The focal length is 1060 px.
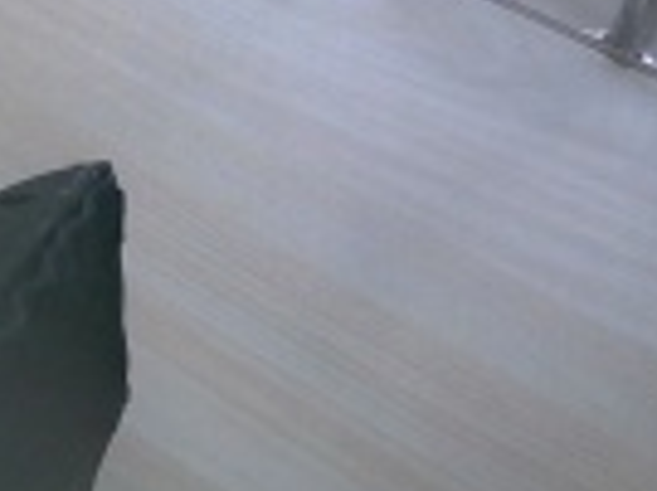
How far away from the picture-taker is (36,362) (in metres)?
0.08

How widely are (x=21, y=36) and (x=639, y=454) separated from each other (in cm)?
19.8

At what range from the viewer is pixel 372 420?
261 mm

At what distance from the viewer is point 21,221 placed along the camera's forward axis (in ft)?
0.29

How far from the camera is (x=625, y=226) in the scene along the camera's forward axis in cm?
25.5

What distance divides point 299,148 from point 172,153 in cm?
3.4

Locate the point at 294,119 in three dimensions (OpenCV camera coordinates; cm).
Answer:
(-0.8, -3.3, 27.7)

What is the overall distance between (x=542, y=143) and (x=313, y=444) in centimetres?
9.4

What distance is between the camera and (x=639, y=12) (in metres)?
0.24

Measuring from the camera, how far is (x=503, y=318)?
0.26 metres

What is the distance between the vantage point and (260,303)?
272 mm

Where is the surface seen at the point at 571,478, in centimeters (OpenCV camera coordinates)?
(5.7, 5.4, 24.9)

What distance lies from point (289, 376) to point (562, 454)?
0.07 metres

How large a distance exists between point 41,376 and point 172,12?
220mm

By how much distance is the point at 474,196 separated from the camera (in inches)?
10.39

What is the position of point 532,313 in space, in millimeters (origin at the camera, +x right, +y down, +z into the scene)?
(50, 16, 257)

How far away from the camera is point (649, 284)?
252 mm
